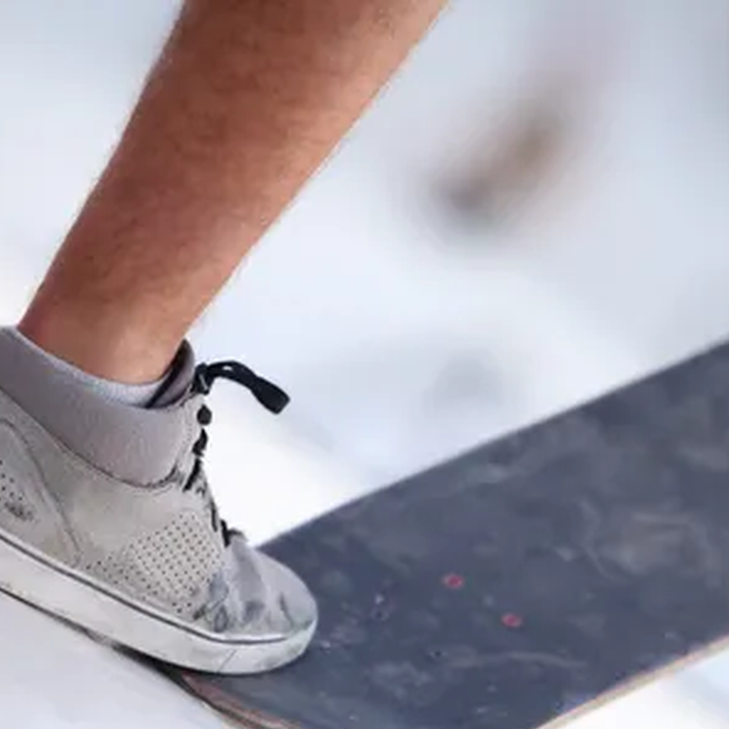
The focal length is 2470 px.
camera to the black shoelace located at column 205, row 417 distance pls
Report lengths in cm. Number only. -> 160.1
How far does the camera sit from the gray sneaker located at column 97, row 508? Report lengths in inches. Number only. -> 60.2
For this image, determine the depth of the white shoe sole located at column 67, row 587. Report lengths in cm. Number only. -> 153.0
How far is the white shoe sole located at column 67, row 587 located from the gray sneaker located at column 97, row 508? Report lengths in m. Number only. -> 0.052
